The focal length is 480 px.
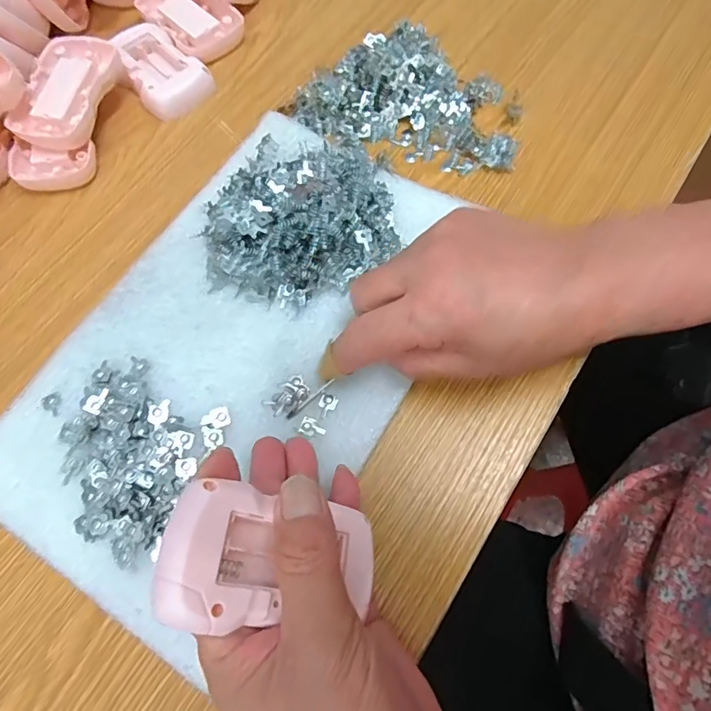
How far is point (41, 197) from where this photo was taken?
33.7cm

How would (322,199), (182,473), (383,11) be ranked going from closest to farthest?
(182,473) < (322,199) < (383,11)

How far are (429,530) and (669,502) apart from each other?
16.6cm

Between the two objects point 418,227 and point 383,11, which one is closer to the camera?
point 418,227

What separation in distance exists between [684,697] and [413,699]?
155 millimetres

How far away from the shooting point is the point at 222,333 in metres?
0.290

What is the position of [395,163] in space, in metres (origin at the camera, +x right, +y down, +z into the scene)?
(0.029, -0.136, 0.343)

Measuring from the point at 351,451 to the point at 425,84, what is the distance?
27.3 centimetres

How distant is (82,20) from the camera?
400 millimetres

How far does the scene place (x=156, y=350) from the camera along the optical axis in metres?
0.286

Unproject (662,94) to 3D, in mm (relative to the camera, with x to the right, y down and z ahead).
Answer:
(238, -202, 374)

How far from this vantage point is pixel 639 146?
0.355 metres

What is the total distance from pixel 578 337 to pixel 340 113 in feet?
0.795

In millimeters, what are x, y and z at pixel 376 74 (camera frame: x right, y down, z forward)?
(16, -209, 359)

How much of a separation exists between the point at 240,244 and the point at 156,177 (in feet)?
0.351

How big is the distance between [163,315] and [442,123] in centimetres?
24.0

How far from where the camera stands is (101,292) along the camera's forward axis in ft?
0.999

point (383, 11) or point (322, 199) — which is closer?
point (322, 199)

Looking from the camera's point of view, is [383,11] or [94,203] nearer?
[94,203]

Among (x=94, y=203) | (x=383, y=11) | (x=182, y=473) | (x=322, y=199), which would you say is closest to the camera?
(x=182, y=473)

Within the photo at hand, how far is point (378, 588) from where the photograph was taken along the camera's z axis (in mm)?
244

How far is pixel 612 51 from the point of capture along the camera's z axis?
396 mm

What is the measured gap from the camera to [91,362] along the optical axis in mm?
284
